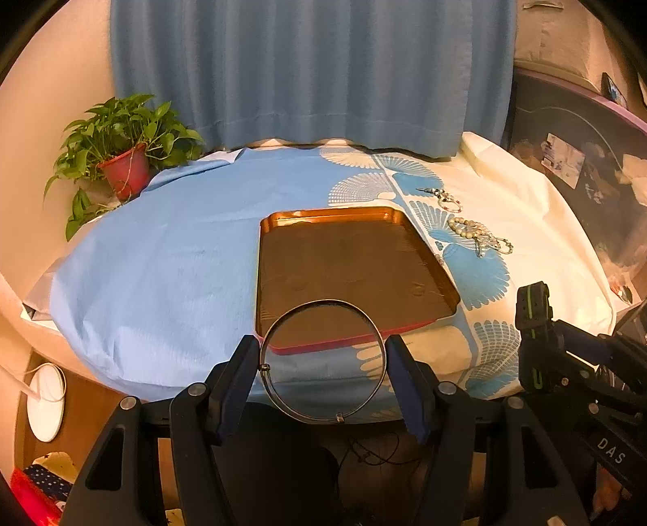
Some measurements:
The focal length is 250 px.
Please report the distance between the lens and the spot at pixel x=398, y=67.
Approximately 520 mm.

Let me check the distance from the spot at pixel x=224, y=223 to the copper tray at x=352, y=268.
Approximately 250 mm.

From where this photo was taken, how far away is the copper tray at x=352, y=268?
Approximately 355 mm.

